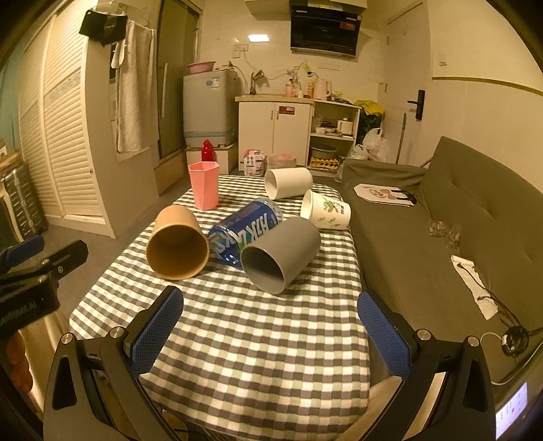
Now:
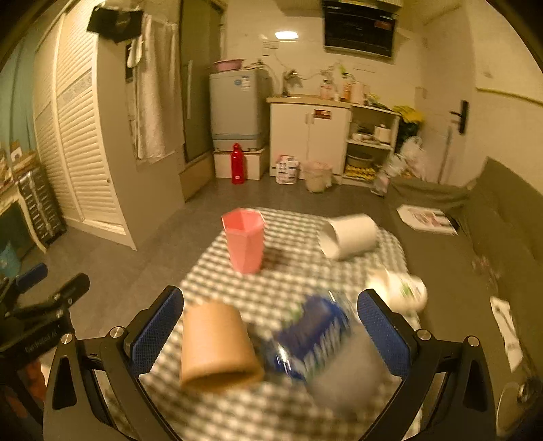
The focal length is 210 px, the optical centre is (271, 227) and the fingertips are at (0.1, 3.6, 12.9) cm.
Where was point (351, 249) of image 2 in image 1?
[288, 191]
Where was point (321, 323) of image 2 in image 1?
[253, 214]
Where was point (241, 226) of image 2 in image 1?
[201, 168]
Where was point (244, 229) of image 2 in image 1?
[202, 169]
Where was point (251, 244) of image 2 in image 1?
[208, 181]
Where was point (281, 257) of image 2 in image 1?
[233, 200]
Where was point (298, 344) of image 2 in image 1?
[233, 222]
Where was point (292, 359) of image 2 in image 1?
[228, 233]
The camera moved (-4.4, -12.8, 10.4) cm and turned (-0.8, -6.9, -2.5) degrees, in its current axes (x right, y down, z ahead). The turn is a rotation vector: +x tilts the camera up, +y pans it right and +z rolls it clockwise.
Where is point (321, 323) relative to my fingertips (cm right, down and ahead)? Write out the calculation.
Match in image 1: (253, 214)
Lens distortion: too large to triangulate
Estimated depth ~ 20.3 cm
Right of the camera ~ 5.3 cm
Down from the camera ~ 10.2 cm
Offset = (right, down, depth) - fingertips = (5.3, 10.2, 20.3) - (0.1, 3.6, 12.9) = (5.2, 6.6, 7.4) cm
Between the fingers? no
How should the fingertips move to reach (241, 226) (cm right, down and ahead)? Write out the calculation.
Match in image 1: (201, 168)
Lens distortion: too large to triangulate
Estimated depth ~ 33.9 cm
Right of the camera = (x - centre x) * depth / focal length = (241 - 271) * 33.9 / 210 = -4.8 cm
Down from the camera = (y - centre y) * depth / focal length = (226 - 227) * 33.9 / 210 = -0.2 cm
Offset = (right, down, depth) - fingertips = (-4.8, -0.2, 33.9) - (0.1, 3.6, 12.9) = (-4.9, -3.8, 21.0) cm
Between the fingers? no
